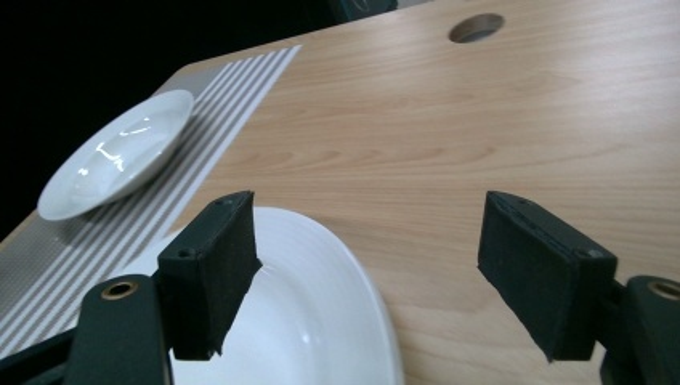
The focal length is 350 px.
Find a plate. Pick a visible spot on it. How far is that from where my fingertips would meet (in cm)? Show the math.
Where the fingertips would meet: at (366, 212), depth ≈ 11.2 cm
Plate: at (121, 156), depth ≈ 45.8 cm
Forward = object depth - fingertip depth = 45.8 - 11.2 = 34.6 cm
Right of the fingertips ≈ -29.7 cm
Down from the fingertips ≈ -5.4 cm
Straight-line distance = √(forward² + right² + down²) = √(34.6² + (-29.7)² + (-5.4)²) = 45.9 cm
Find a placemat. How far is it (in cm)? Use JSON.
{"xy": [63, 255], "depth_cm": 37.1}
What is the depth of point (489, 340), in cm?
15.4
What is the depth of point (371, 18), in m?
0.440
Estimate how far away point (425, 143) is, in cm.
25.0
